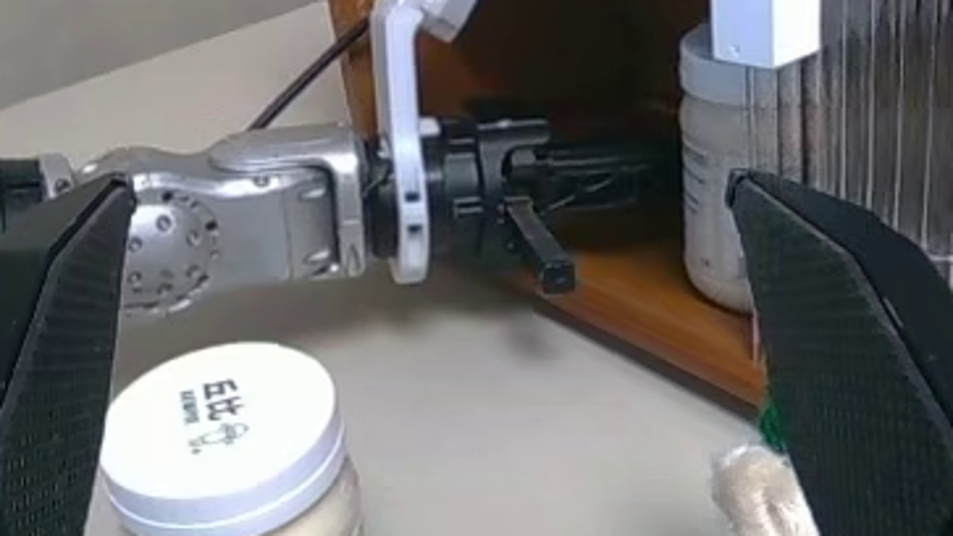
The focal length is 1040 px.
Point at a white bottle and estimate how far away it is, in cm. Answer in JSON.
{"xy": [232, 479], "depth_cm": 22.5}
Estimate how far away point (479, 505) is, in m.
0.332
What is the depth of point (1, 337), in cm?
7.7
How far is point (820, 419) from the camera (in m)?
0.088
